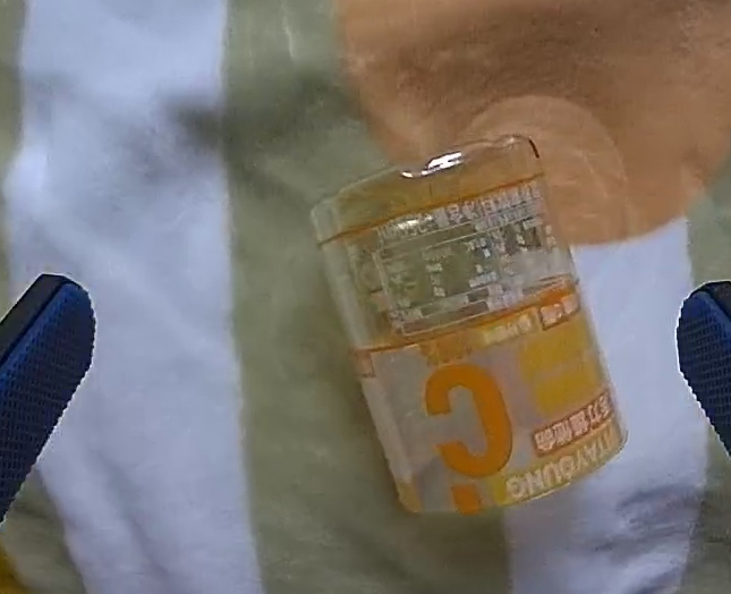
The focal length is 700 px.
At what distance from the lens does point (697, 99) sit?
0.630 feet

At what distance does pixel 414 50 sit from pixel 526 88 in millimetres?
35

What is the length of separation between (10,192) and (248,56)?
0.083m

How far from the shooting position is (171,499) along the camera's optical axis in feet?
0.655

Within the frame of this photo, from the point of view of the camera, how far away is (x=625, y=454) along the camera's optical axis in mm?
201

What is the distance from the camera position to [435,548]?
20.4cm

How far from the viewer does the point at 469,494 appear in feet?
0.535

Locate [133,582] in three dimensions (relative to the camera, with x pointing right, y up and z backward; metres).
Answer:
(-0.072, -0.096, -0.204)

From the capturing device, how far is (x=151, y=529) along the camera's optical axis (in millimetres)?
201

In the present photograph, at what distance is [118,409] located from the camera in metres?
0.196

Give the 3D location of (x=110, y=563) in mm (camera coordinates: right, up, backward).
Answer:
(-79, -90, -203)

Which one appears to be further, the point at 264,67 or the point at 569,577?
the point at 569,577

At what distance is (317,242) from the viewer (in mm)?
196

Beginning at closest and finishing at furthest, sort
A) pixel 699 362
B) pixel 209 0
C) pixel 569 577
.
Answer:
pixel 699 362 → pixel 209 0 → pixel 569 577

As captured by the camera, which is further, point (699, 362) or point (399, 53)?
point (399, 53)

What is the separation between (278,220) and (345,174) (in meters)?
0.023

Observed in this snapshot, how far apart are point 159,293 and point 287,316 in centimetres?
3.7

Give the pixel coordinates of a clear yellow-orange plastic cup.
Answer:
(466, 334)
